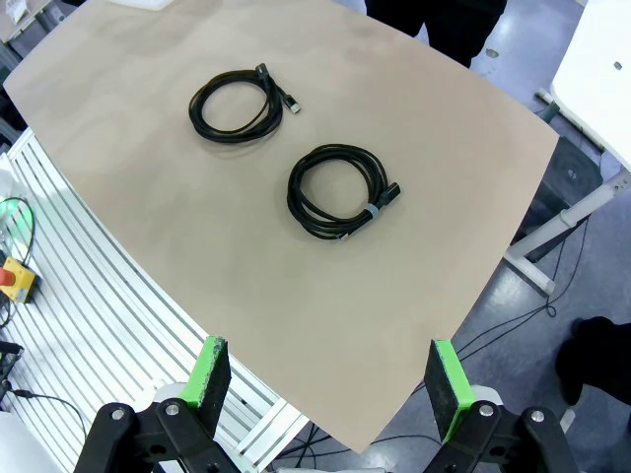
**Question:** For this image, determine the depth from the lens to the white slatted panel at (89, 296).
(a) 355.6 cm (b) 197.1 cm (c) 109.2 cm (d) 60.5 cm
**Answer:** (d)

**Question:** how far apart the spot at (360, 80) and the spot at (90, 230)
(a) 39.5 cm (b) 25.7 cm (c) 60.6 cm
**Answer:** (c)

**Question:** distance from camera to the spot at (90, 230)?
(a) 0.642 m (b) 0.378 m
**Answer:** (a)

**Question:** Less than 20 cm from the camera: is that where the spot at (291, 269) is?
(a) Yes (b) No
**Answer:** (b)

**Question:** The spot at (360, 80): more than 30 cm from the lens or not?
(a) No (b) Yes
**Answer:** (b)

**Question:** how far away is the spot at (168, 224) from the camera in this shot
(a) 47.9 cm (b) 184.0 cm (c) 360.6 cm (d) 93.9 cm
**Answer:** (a)

